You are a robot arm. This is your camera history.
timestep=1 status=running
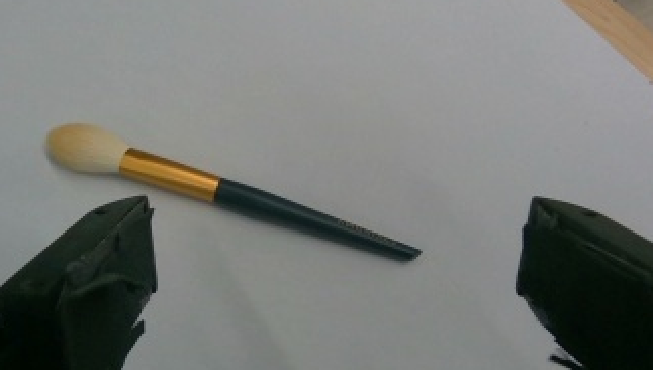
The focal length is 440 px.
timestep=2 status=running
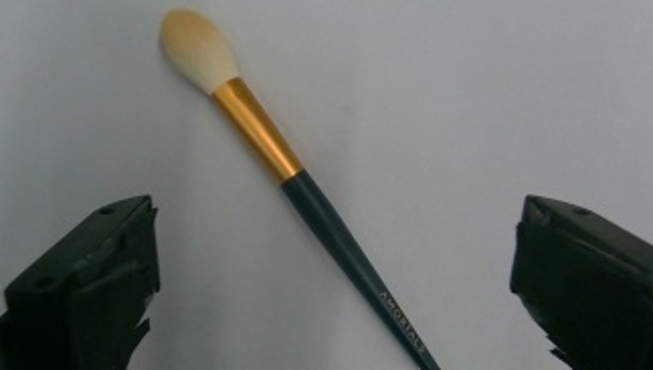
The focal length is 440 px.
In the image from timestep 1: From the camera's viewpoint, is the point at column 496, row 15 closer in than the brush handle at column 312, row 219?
no

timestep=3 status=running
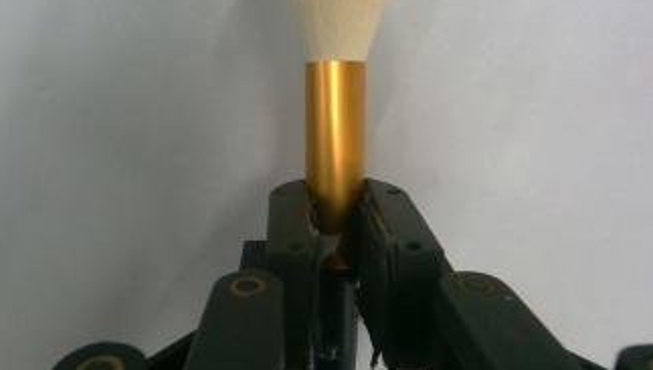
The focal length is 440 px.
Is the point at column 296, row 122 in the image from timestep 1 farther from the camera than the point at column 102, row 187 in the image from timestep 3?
yes

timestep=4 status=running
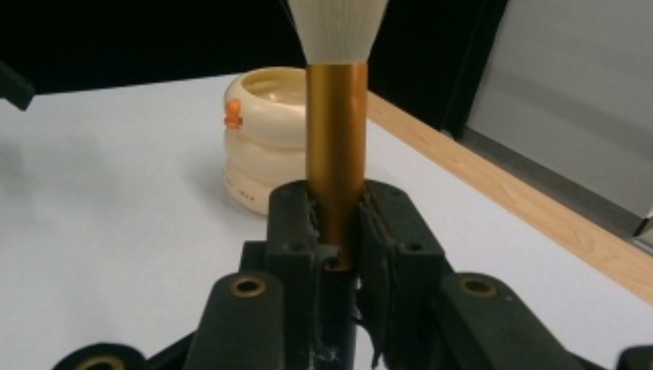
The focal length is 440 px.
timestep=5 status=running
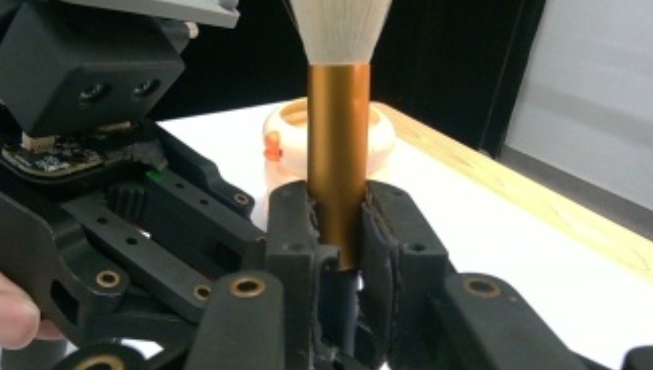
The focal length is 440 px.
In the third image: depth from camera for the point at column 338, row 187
9.0 centimeters

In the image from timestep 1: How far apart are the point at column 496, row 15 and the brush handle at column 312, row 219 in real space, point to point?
24.2 centimeters

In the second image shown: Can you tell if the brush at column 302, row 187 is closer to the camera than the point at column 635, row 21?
yes

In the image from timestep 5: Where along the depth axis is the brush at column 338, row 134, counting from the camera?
8.6 centimeters

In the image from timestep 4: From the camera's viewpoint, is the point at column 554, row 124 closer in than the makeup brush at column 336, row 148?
no

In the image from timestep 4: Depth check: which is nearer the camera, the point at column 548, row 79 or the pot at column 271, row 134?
the pot at column 271, row 134

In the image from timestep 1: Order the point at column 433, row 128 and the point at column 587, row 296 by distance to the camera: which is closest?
the point at column 587, row 296

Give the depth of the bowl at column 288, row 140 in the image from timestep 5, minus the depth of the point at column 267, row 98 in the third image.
19.4 centimeters

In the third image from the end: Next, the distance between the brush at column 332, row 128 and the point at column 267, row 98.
3.6 centimeters

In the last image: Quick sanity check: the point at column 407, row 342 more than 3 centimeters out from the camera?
yes

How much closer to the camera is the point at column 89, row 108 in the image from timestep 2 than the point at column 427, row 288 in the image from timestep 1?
4.4 centimeters

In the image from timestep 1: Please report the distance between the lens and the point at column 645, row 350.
6.7 centimeters

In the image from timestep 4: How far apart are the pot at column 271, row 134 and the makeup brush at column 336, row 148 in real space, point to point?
23.0 centimeters

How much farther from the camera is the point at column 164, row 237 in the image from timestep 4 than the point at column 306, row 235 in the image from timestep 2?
14.0 centimeters

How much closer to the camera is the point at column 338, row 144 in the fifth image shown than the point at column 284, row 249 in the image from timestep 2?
9.7 centimeters

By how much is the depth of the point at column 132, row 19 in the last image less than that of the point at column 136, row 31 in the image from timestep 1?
12.1 centimeters

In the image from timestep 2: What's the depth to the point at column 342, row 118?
19.4 centimeters

